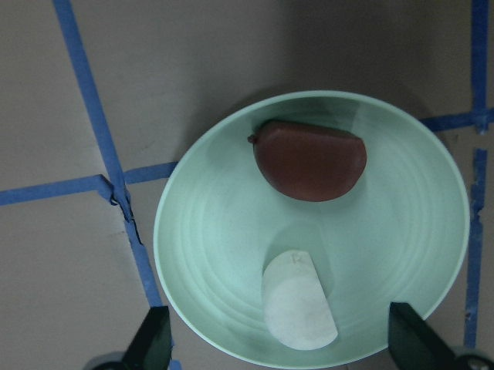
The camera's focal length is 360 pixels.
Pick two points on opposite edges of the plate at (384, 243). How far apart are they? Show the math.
True size ≈ 19.3 cm
Edges: (154, 230), (468, 230)
Size in pixels = 468 − 154 = 314 px
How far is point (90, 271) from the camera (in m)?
0.26
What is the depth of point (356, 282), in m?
0.26
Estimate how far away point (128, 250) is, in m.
0.25
